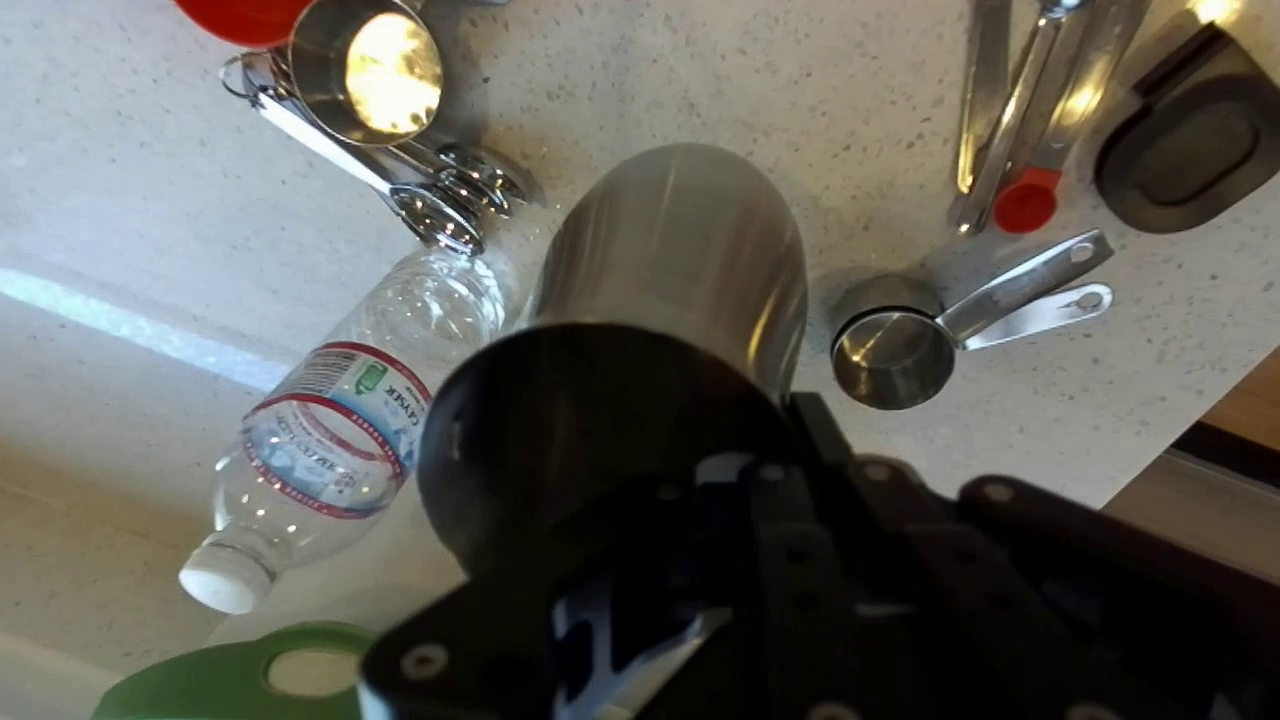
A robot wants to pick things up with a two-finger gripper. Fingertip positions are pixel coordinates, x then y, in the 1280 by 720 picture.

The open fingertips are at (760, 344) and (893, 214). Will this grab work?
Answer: No

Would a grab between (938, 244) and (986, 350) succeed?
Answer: Yes

